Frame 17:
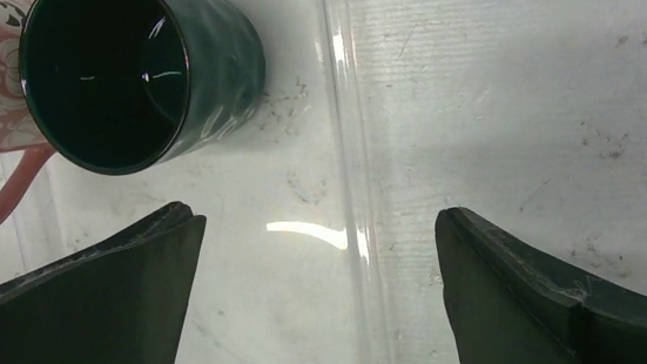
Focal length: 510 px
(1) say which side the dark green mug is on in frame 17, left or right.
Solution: left
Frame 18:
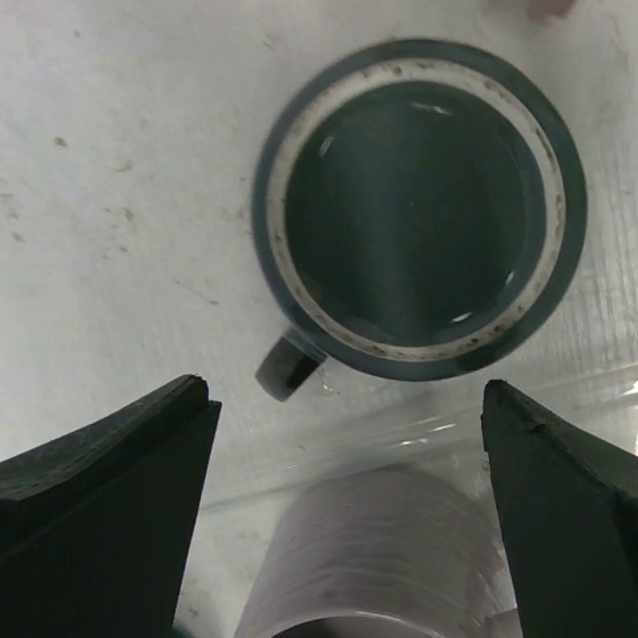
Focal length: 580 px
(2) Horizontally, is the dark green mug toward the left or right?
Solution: right
